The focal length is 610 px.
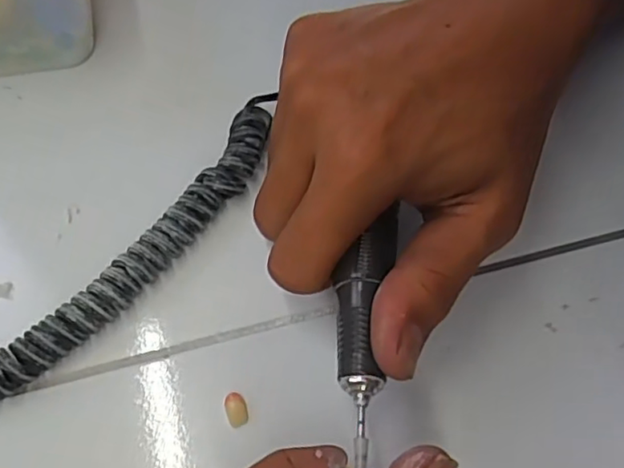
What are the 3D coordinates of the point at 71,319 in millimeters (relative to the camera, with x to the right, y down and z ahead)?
(-89, 31, 226)

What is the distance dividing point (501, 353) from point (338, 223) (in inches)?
3.62

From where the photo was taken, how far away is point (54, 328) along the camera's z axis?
224 millimetres

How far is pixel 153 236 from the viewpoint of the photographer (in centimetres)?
24.5

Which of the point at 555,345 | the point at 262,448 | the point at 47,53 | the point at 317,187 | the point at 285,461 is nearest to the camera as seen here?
the point at 285,461

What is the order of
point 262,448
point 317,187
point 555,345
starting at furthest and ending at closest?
point 555,345
point 262,448
point 317,187

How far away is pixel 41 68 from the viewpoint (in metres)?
0.299

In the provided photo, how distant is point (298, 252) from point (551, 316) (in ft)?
0.373

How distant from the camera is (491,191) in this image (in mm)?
206

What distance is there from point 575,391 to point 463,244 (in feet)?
0.278

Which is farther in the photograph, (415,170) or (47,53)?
(47,53)

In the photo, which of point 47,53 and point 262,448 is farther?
point 47,53

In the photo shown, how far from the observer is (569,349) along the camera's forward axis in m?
0.246

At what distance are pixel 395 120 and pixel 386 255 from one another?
0.054 meters

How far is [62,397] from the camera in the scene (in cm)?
22.9

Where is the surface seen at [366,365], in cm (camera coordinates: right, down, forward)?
(1.8, 4.2, 19.9)

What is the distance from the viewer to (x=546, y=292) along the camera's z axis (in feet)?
0.843

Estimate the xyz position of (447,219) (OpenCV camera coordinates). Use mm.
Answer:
(47, -5, 211)

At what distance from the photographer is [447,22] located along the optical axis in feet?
0.705

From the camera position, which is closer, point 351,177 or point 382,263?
point 351,177

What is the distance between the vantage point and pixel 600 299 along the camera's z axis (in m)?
0.256

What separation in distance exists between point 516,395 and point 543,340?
2.7 cm
